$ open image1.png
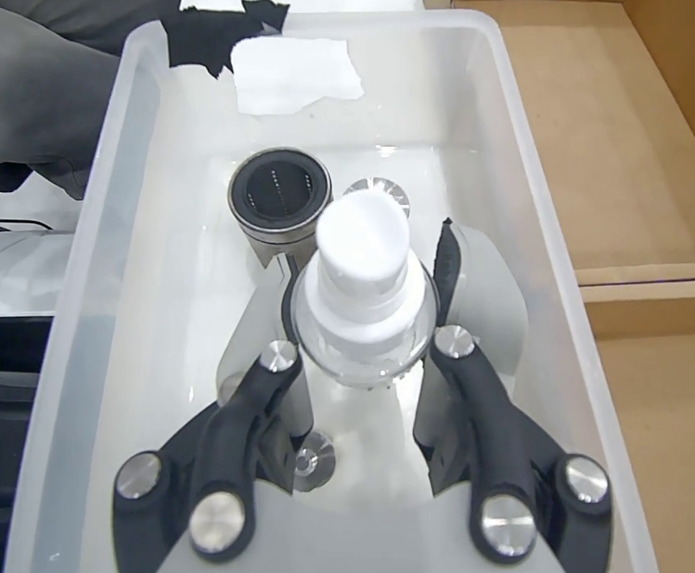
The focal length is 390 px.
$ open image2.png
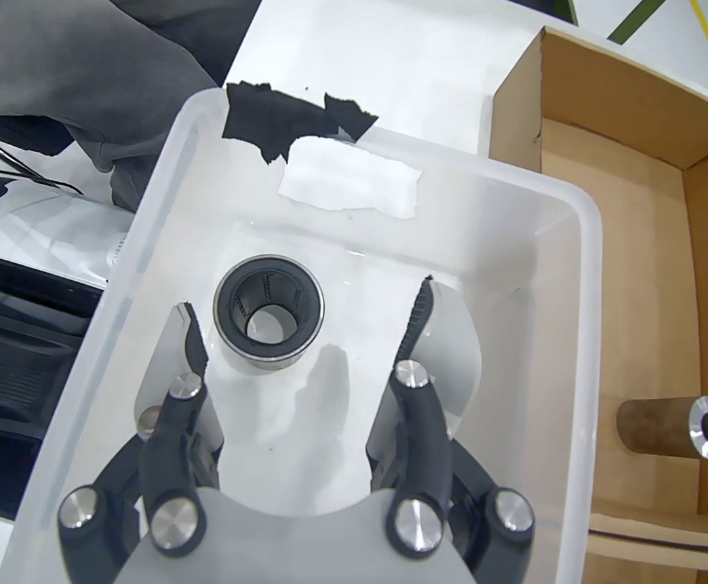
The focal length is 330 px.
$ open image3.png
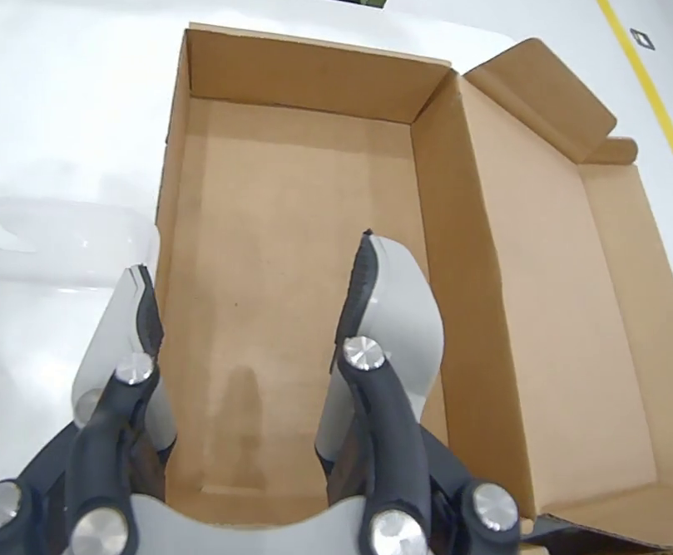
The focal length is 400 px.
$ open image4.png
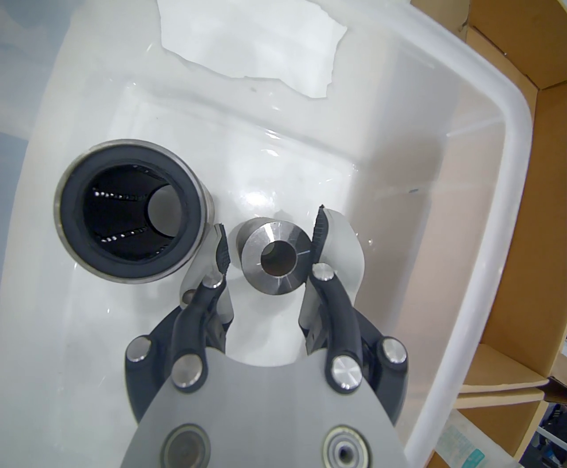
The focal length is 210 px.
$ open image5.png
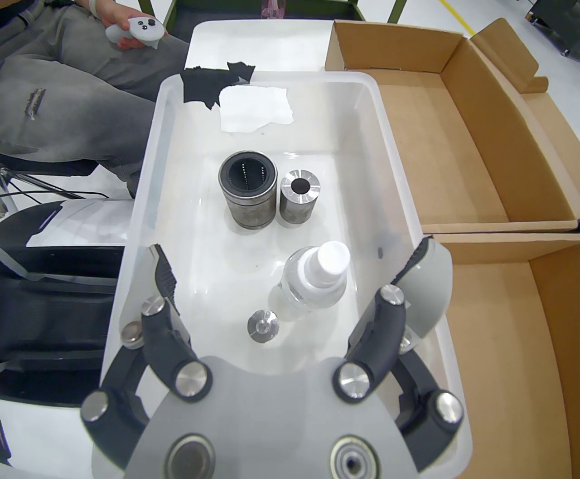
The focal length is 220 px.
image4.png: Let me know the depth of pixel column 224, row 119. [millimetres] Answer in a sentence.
It's about 144 mm away.
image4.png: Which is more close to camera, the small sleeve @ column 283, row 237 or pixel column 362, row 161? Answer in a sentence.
That would be the small sleeve @ column 283, row 237.
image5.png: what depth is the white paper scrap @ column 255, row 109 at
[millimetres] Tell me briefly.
Roughly 223 mm.
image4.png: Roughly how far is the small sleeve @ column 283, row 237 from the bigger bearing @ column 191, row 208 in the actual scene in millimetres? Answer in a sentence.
They're about 46 mm apart.
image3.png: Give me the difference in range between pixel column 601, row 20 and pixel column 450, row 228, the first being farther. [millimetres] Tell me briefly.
by 1574 mm
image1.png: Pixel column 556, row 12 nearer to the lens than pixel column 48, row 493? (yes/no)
No.
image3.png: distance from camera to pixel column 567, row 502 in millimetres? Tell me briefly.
Maybe 245 mm.
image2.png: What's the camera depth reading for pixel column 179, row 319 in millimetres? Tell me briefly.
Maybe 100 mm.
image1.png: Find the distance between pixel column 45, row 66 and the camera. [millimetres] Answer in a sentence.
It's roughly 411 mm from the lens.
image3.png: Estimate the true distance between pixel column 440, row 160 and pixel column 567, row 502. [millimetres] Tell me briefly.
247 mm or so.
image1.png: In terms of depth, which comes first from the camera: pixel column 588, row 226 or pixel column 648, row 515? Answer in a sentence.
Pixel column 648, row 515 is nearer the lens.
